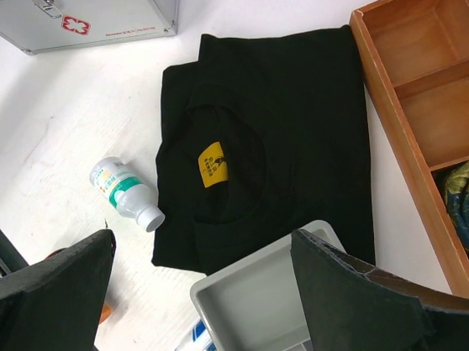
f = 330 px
Question: Distance, please: fingertips to the wooden tray at x=416, y=39. (in centimetres)
Answer: 34.4 cm

Question: How far are the gripper fingertips from the grey divided tray at x=248, y=304, in centimetres?
Answer: 20.5 cm

